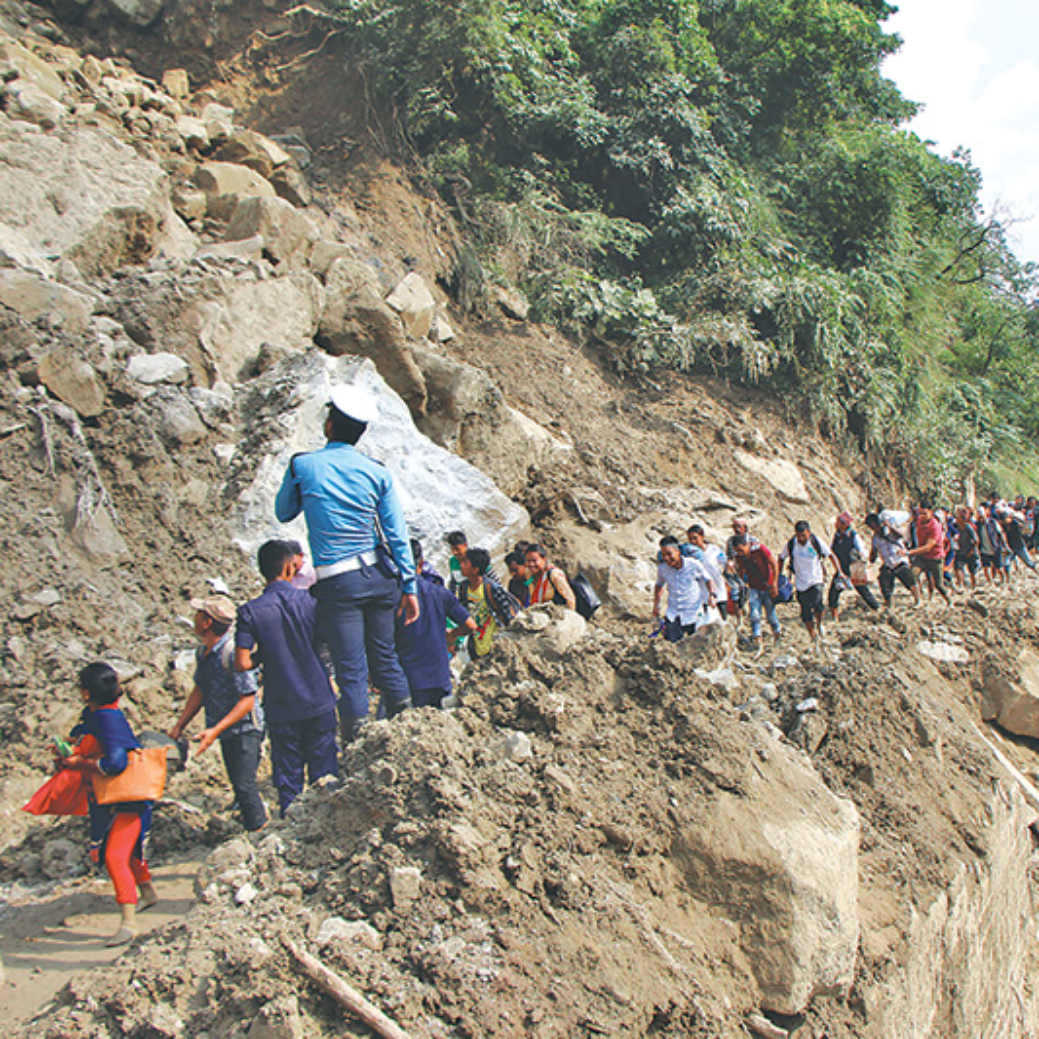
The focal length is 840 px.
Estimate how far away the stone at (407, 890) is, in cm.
256.2
